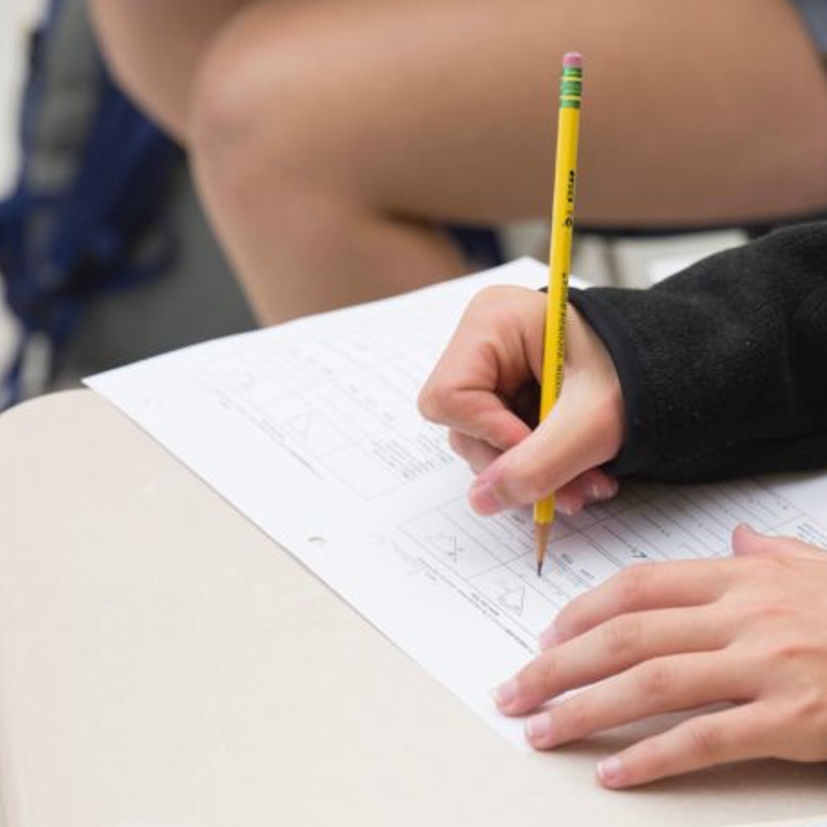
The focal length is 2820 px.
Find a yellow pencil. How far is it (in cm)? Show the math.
Position in the image: (560, 268)
Opposite edges: (538, 572), (570, 53)
Span in pixels = √((570 − 538)² + (572 − 53)²) = 520 px
Actual span ≈ 17.9 cm
Distance from the camera = focal length × actual span / span in pixels = 2820 × 17.9 / 520 = 97.1 cm
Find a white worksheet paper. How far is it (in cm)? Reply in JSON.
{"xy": [408, 489], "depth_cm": 103.8}
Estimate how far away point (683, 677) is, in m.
0.909
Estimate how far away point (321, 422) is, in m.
1.072
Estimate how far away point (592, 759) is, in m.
0.906
